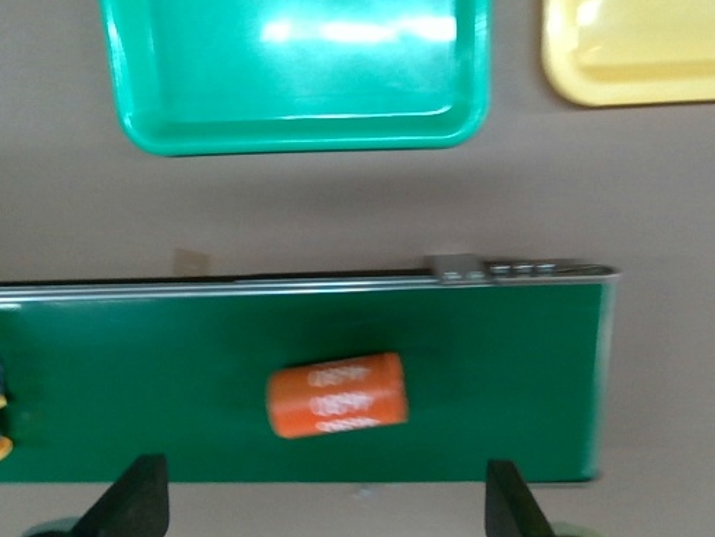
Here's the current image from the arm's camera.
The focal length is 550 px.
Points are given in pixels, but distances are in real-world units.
The straight-line distance between the point at 583,392 and the point at 563,495 is 15.0 centimeters.
The camera is separated from the point at 710,423 by 43.5 centimeters.
In this image, the depth of the point at 271,273 is roughly 42.5 centimeters.
Along the camera's viewing axis, the point at 388,350 is 36.4 centimeters out.
The range from the camera to the point at 583,392 is 36.8 centimeters.
In this image, the depth of the point at 563,495 is roughly 46.4 centimeters.
